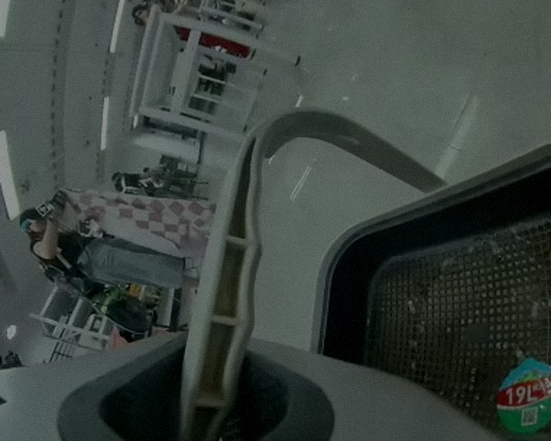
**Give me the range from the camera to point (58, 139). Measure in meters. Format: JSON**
{"value_m": 2.63}

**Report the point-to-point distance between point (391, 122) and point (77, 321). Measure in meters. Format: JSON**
{"value_m": 3.57}

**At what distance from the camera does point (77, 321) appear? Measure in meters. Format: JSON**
{"value_m": 1.92}

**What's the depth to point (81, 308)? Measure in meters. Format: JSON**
{"value_m": 2.05}

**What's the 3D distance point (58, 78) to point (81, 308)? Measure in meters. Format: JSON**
{"value_m": 3.92}

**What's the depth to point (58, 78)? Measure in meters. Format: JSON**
{"value_m": 2.11}

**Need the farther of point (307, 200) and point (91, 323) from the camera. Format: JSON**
{"value": "point (91, 323)"}

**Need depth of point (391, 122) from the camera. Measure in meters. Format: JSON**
{"value_m": 0.54}

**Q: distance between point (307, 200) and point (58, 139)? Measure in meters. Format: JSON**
{"value_m": 4.70}

